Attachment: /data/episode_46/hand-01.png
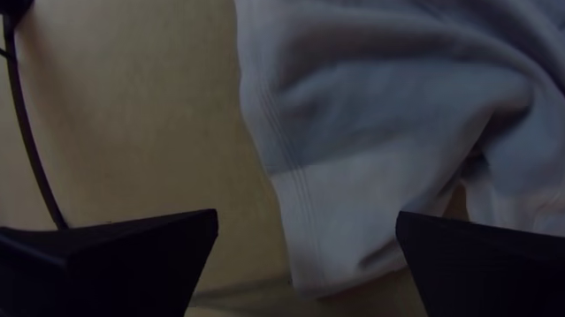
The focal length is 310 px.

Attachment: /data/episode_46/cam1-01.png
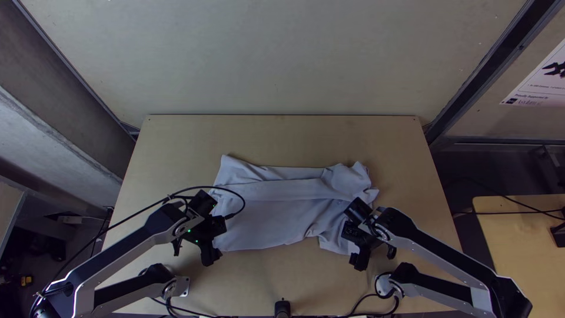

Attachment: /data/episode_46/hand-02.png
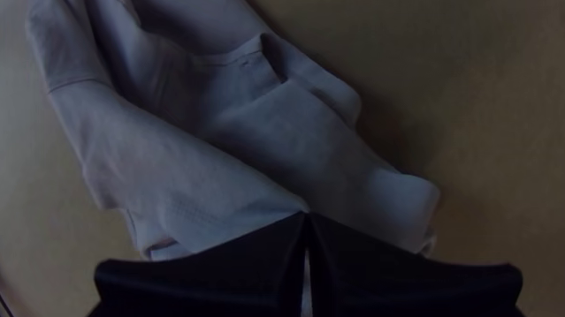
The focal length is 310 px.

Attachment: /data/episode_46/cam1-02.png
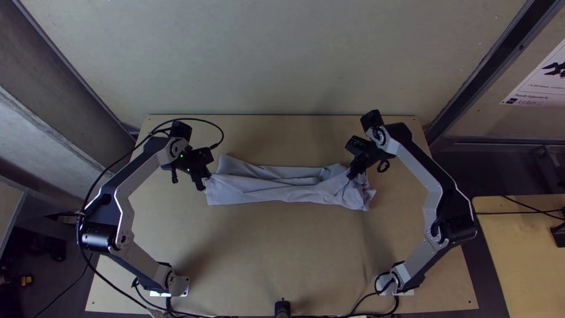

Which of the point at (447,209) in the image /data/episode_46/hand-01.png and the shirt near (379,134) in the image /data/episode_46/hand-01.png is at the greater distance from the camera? the point at (447,209) in the image /data/episode_46/hand-01.png
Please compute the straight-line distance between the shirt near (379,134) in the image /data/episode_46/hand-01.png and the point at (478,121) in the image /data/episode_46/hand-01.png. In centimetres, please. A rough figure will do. 4 centimeters
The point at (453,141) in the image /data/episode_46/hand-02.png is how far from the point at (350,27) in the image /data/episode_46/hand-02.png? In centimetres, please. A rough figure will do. 10 centimeters
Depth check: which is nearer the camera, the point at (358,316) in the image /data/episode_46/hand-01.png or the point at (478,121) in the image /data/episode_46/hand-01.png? the point at (478,121) in the image /data/episode_46/hand-01.png
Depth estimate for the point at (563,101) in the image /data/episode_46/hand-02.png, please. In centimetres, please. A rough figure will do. 16 centimeters
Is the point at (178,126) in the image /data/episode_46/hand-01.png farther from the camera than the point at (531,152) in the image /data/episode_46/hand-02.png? no
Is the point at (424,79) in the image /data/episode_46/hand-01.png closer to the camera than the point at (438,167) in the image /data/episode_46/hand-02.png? yes
